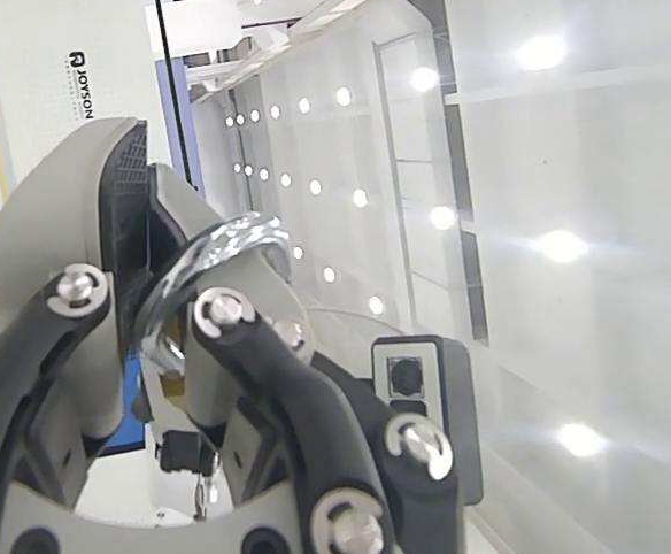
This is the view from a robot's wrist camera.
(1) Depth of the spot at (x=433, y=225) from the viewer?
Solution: 9.05 meters
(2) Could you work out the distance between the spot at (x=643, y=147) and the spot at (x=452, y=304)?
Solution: 3.42 meters
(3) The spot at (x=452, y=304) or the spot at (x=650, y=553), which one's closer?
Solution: The spot at (x=650, y=553)
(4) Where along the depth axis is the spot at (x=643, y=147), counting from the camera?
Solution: 6.50 meters
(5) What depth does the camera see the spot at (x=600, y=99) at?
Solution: 6.67 meters
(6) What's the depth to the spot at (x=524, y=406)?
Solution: 8.65 meters
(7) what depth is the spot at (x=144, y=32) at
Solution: 2.78 meters
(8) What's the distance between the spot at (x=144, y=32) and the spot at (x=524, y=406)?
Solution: 7.44 meters
